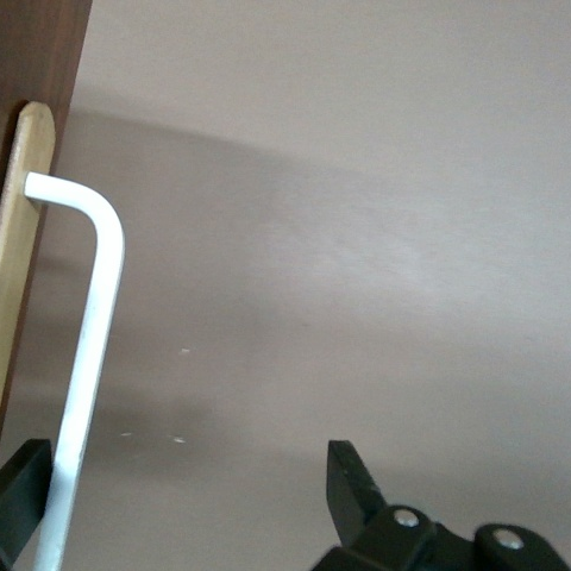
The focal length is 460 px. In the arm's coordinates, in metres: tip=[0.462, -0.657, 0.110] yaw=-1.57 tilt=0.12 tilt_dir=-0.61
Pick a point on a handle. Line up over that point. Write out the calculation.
Handle: pixel (92, 345)
Spot straight below the gripper: (190, 394)
Gap right in the image: about -0.027 m
Gap up in the image: about 0.047 m
Image right, in the arm's axes = (cos(yaw), sin(yaw)) = (cos(-1.57), sin(-1.57)) = (0.001, -1.000)
Image up, in the arm's axes = (-sin(yaw), cos(yaw)) = (1.000, 0.001)
Move = gap right * image right + gap up * image up = -0.027 * (0.001, -1.000) + 0.047 * (1.000, 0.001) = (0.047, 0.027) m
New position = tip + move = (0.462, -0.657) + (0.047, 0.027) = (0.509, -0.630) m
Distance to move = sqrt(0.047^2 + 0.027^2) = 0.054 m
Already lined up (within 0.02 m)? 0.054 >= 0.02, so no
